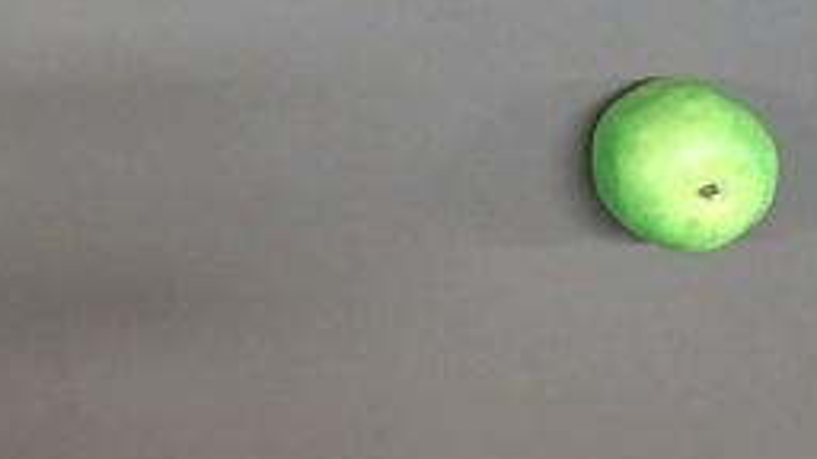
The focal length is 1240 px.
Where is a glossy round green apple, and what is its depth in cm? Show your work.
Location: (681, 160)
Endpoints: (618, 99), (746, 228)
Size in the image = sqrt((746 - 618)^2 + (228 - 99)^2) = 182 px
Real size ≈ 8.1 cm
Depth = focal length * real size / size in the image = 1240 * 8.1 / 182 = 55.2 cm
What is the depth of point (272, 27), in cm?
59.6
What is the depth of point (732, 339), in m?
0.631
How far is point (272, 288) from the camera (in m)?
0.629
